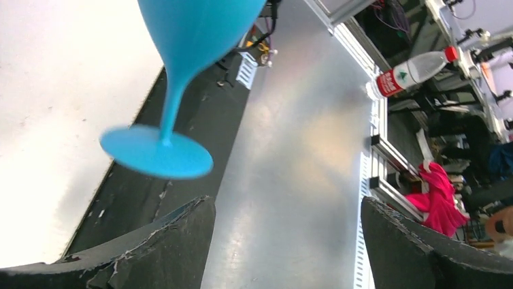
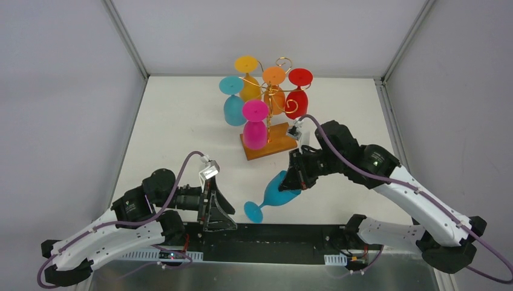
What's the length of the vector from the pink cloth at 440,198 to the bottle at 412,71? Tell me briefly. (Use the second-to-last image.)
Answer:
Somewhere around 363 mm.
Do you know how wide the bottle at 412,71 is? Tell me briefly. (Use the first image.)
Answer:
Best guess: 69 mm.
